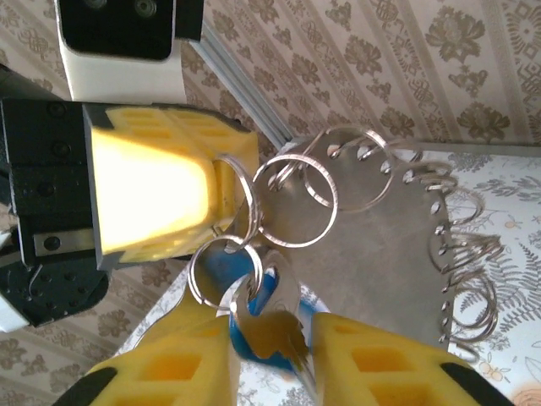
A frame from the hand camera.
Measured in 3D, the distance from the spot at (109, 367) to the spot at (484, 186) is 0.468 metres.
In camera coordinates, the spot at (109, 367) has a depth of 0.064 metres.
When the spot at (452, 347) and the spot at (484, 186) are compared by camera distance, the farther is the spot at (484, 186).
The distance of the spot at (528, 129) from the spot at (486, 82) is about 0.087 metres.
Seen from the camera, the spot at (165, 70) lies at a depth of 0.145 metres.
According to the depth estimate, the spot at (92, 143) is 0.087 metres from the camera.
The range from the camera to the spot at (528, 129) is 0.422 metres.
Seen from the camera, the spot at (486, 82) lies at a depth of 0.407 metres.
